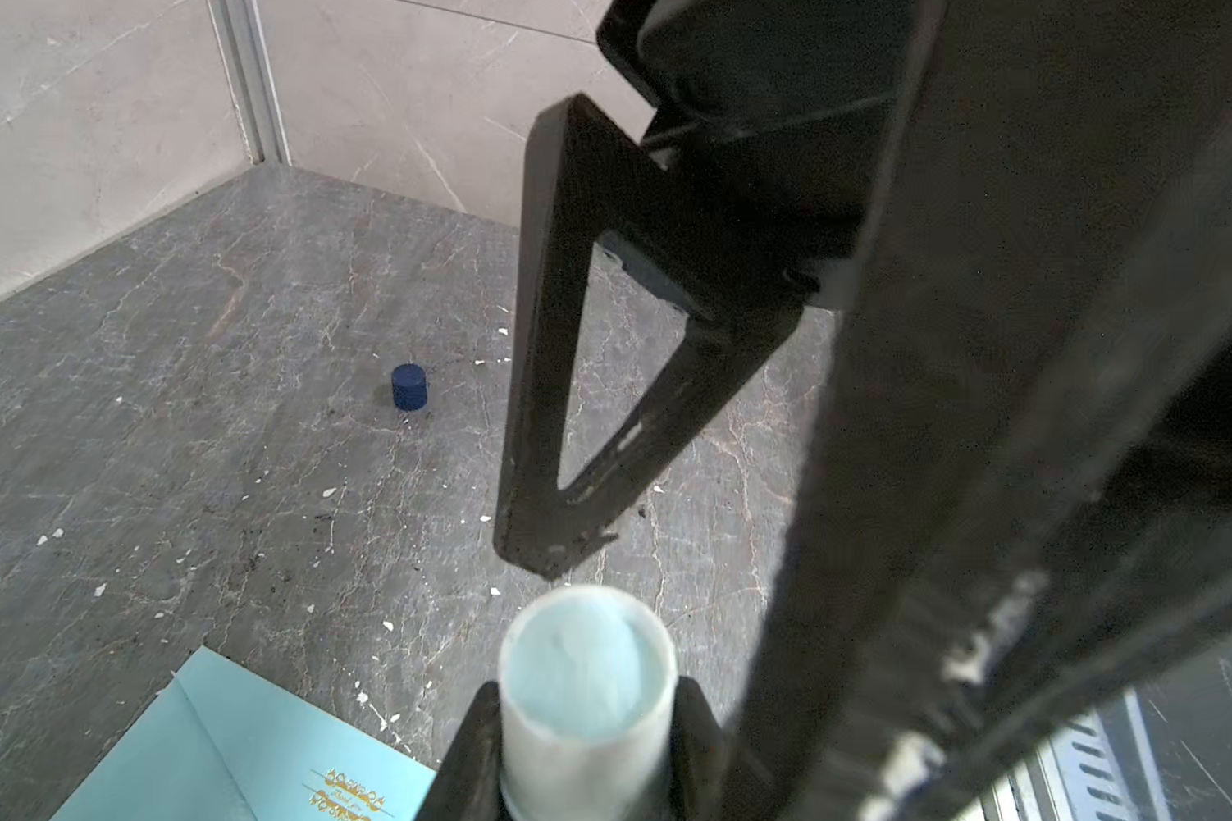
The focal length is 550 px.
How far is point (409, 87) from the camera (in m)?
0.642
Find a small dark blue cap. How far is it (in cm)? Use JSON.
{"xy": [407, 375], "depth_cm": 41.9}
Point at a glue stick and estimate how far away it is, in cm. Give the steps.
Location: (587, 662)
Endpoints: (502, 754), (668, 754)
Span in pixels = 668 - 502 = 166 px
Actual span ~ 2.1 cm
Distance = focal length * actual span / span in pixels = 550 * 2.1 / 166 = 7.0 cm
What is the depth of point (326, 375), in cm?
44.0
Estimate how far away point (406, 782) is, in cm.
26.2
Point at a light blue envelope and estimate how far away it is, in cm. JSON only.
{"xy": [243, 812], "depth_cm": 24.5}
